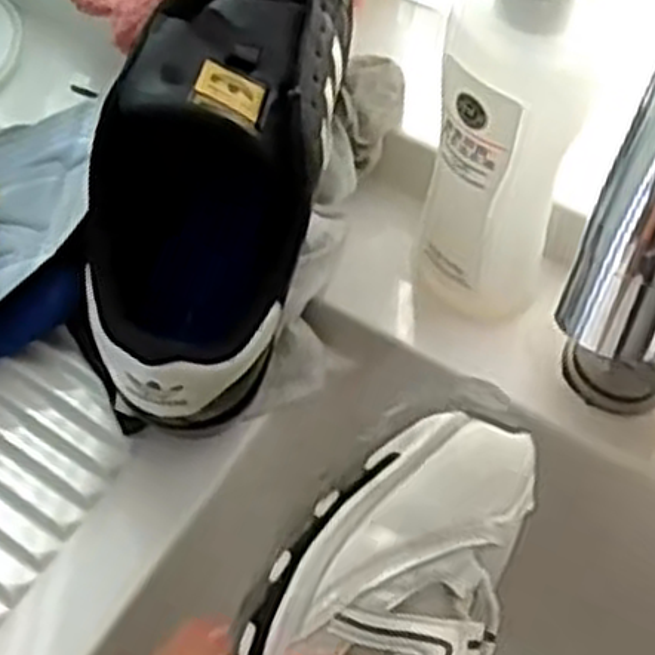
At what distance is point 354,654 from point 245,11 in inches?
10.85

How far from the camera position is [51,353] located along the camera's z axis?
1.693 feet

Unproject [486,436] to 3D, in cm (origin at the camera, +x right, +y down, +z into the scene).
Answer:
(5.5, 3.7, 38.1)

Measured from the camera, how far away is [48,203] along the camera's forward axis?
0.532m

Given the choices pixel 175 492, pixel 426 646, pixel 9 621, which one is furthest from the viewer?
pixel 175 492

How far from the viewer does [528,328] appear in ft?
1.710

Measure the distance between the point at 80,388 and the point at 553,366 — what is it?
0.229 m

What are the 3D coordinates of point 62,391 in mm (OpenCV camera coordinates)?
(-129, 31, 513)

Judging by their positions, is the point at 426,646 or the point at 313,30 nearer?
the point at 426,646

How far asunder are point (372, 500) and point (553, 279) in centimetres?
18.8

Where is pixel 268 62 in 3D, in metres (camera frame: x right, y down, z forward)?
(-0.026, -0.118, 0.459)

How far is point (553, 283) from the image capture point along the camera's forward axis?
1.691 ft

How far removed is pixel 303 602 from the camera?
375 mm

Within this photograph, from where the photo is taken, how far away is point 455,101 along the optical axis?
425mm

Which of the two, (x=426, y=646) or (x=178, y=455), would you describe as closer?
(x=426, y=646)

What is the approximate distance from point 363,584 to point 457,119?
18.5 cm

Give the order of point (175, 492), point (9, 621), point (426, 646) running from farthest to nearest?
1. point (175, 492)
2. point (9, 621)
3. point (426, 646)

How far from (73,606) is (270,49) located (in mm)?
257

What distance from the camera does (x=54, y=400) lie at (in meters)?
0.511

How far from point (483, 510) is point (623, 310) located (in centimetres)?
16.4

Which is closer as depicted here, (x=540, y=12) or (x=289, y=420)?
(x=540, y=12)

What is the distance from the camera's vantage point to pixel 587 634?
67.9cm

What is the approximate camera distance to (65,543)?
1.551 ft
